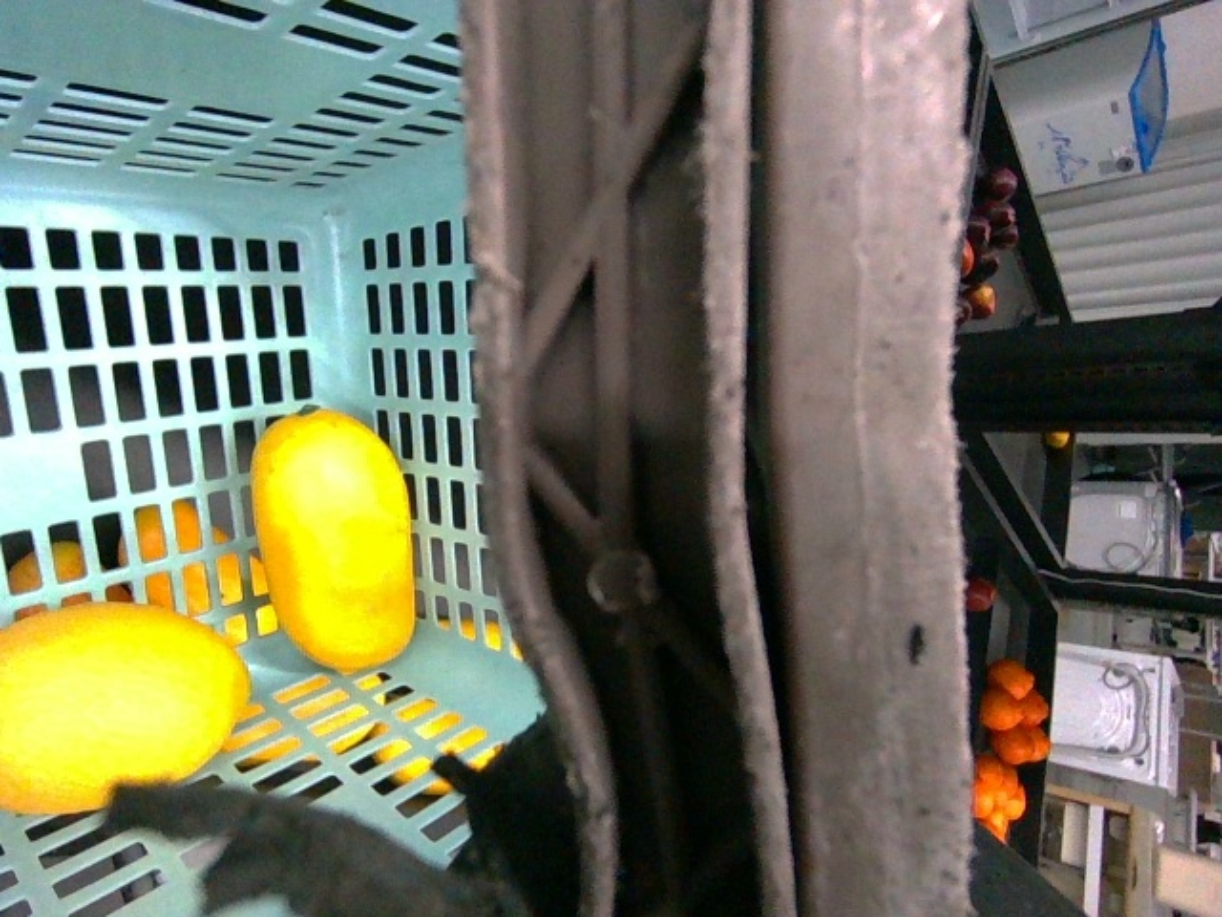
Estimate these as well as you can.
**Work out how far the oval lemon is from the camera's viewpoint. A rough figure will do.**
Around 233 millimetres.

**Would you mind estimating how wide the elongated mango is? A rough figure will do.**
Around 58 millimetres.

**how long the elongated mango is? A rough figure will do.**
Around 107 millimetres.

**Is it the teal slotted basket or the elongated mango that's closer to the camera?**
The teal slotted basket.

